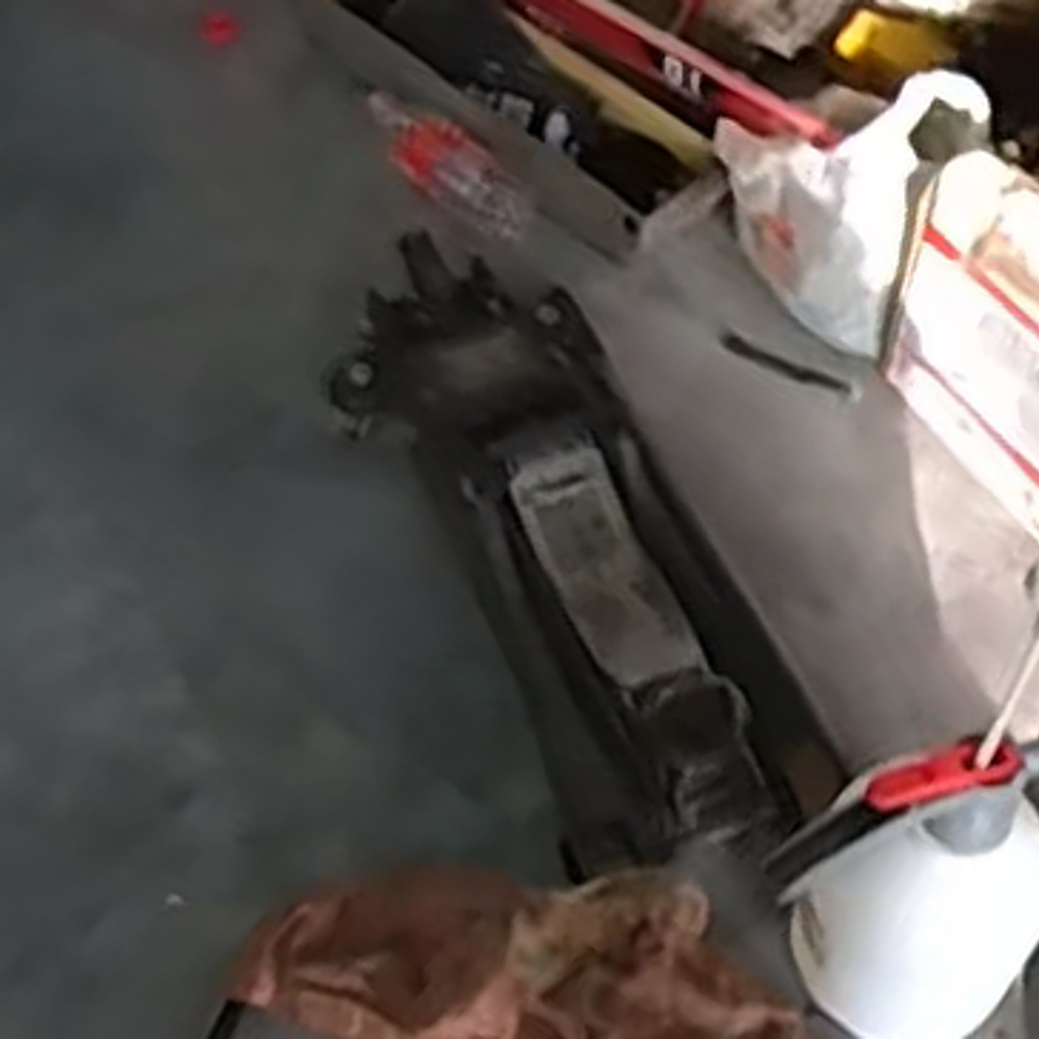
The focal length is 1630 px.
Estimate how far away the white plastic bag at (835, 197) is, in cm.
134.1
